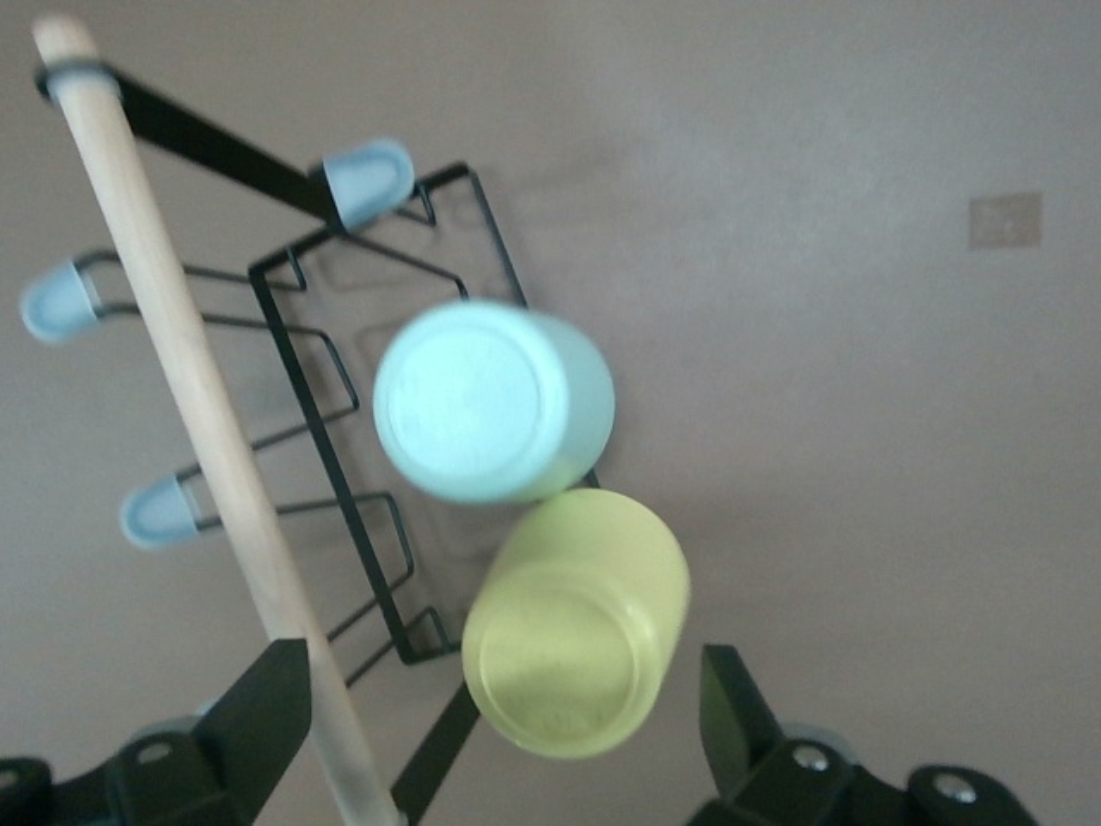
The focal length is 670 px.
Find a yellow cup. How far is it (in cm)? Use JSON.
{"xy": [575, 620], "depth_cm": 17.4}
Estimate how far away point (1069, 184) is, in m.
0.289
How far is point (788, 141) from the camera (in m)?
0.307
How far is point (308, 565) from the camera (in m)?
0.366
